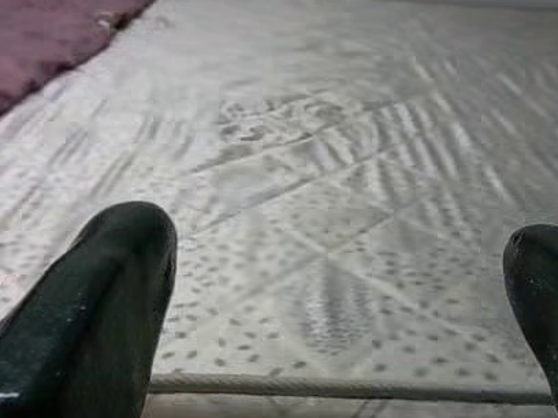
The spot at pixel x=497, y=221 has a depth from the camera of 534 mm.
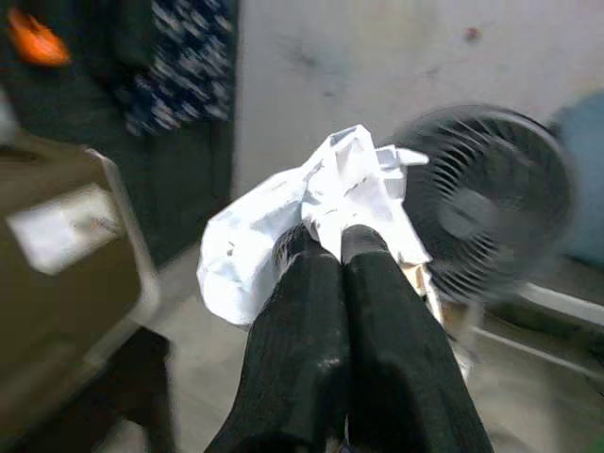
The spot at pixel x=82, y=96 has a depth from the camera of 849 mm.
